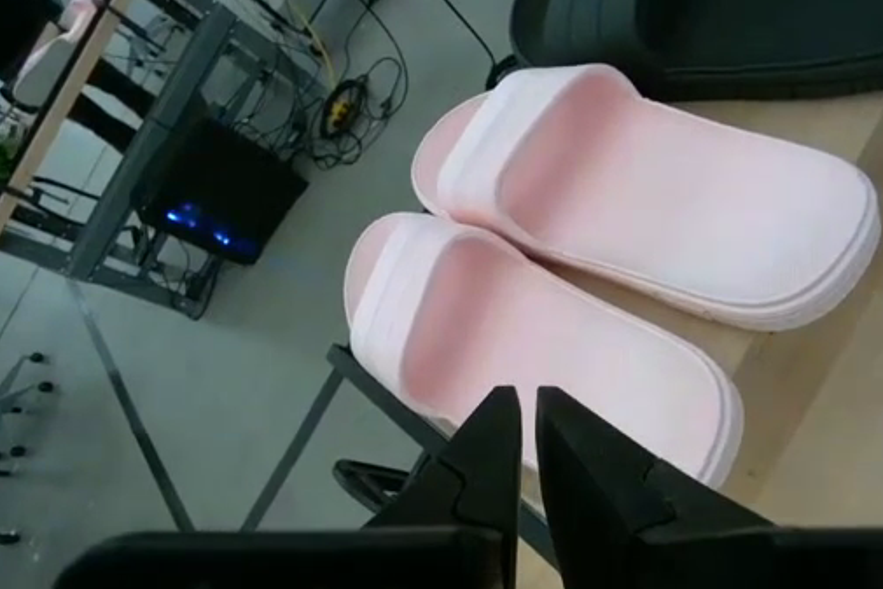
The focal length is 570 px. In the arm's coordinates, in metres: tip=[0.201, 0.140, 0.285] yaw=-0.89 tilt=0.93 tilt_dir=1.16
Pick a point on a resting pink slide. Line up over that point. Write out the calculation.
Resting pink slide: pixel (712, 214)
Where the gripper would land: (752, 519)
Offset right in the image ≈ 0.030 m, ignoring height (the point only appears left of the landing spot because of the viewpoint)
Offset up in the image ≈ 0.107 m
Image right, in the arm's axes = (cos(yaw), sin(yaw)) = (cos(-0.89), sin(-0.89)) = (0.629, -0.777)
Image up, in the arm's axes = (-sin(yaw), cos(yaw)) = (0.777, 0.629)
Move = offset right × image right + offset up × image up = 0.030 × (0.629, -0.777) + 0.107 × (0.777, 0.629) = (0.102, 0.044) m
New position = tip + move = (0.201, 0.140) + (0.102, 0.044) = (0.303, 0.184) m
Length of the move = √(0.102² + 0.044²) = 0.111 m
Lined up before the move (within 0.02 m)? 0.111 ≥ 0.02, so no
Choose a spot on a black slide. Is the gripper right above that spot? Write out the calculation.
Black slide: pixel (703, 41)
Where the gripper would land: (752, 519)
Offset right in the image ≈ 0.044 m, ignoring height (the point only appears left of the landing spot because of the viewpoint)
Offset up in the image ≈ 0.202 m
Image right, in the arm's axes = (cos(yaw), sin(yaw)) = (cos(-0.89), sin(-0.89)) = (0.629, -0.777)
Image up, in the arm's axes = (-sin(yaw), cos(yaw)) = (0.777, 0.629)
Move = offset right × image right + offset up × image up = 0.044 × (0.629, -0.777) + 0.202 × (0.777, 0.629) = (0.185, 0.093) m
New position = tip + move = (0.201, 0.140) + (0.185, 0.093) = (0.386, 0.233) m
Length of the move = √(0.185² + 0.093²) = 0.207 m
Lined up (within 0.02 m)? 0.207 ≥ 0.02, so no
